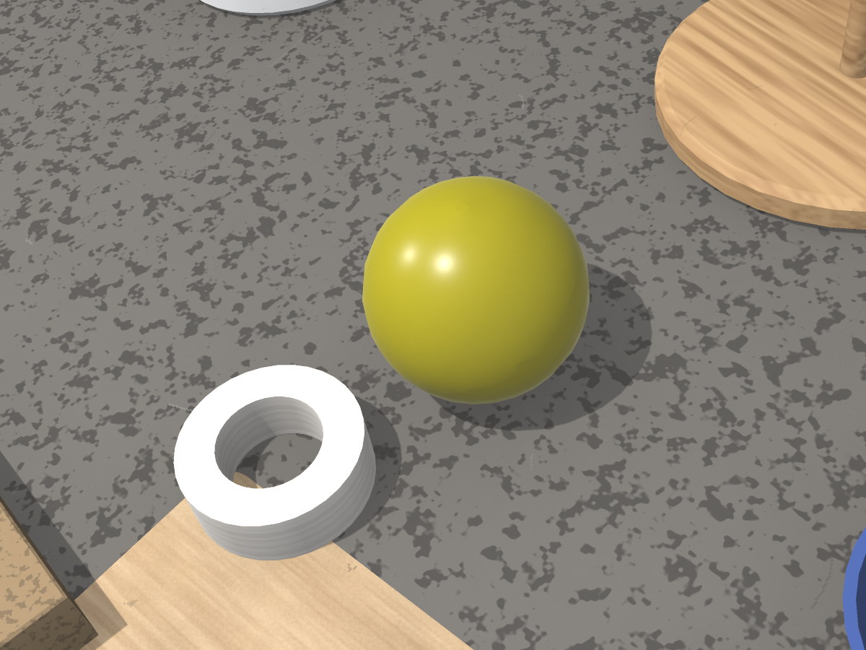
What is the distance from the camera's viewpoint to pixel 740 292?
1.168 ft

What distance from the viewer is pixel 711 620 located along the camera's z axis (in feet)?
0.94

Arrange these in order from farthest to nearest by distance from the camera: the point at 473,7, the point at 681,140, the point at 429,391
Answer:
the point at 473,7 → the point at 681,140 → the point at 429,391

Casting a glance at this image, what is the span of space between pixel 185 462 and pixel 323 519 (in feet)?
0.14

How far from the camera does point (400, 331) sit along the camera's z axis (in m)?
0.30

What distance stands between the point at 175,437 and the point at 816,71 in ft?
0.85

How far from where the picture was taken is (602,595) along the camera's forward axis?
0.29 metres

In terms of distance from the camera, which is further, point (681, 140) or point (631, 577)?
point (681, 140)

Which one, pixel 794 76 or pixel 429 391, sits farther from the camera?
pixel 794 76

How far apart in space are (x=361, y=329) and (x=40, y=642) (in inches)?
5.41

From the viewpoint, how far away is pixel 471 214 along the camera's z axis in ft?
0.98

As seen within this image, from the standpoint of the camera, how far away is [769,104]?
0.39 meters

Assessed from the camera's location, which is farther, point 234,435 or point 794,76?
point 794,76

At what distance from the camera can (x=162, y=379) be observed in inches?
14.39

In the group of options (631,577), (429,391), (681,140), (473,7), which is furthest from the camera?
(473,7)

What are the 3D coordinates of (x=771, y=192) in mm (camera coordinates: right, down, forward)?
(112, -44, 367)

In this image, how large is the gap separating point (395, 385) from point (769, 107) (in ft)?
0.55

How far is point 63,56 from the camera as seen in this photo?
0.50 metres

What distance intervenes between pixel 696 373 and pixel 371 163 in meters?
0.15

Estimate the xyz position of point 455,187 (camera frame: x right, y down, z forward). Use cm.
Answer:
(0.6, -3.9, 31.0)

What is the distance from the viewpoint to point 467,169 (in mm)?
413

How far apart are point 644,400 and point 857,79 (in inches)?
6.04

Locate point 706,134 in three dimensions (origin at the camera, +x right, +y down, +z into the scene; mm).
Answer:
(95, -66, 386)
